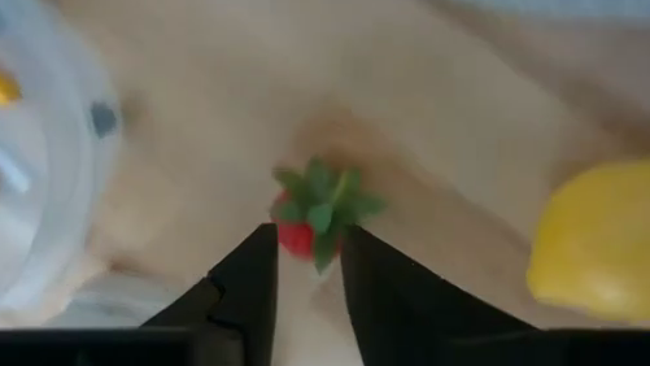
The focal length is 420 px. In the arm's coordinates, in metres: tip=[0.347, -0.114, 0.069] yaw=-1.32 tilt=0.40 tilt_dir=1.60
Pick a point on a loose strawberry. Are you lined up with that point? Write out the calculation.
Loose strawberry: at (310, 219)
Spot straight below the gripper: (352, 187)
Gap right in the image ≈ -0.011 m
Gap up in the image ≈ -0.008 m
Image right, in the arm's axes = (cos(yaw), sin(yaw)) = (cos(-1.32), sin(-1.32)) = (0.248, -0.969)
Image up, in the arm's axes = (-sin(yaw), cos(yaw)) = (0.969, 0.248)
Move = gap right * image right + gap up * image up = -0.011 * (0.248, -0.969) + (-0.008) * (0.969, 0.248) = (-0.010, 0.009) m
New position = tip + move = (0.347, -0.114) + (-0.010, 0.009) = (0.337, -0.105) m
Length of the move = sqrt((-0.010)^2 + 0.009^2) = 0.013 m
Lined up (within 0.02 m)? 0.013 < 0.02, so yes
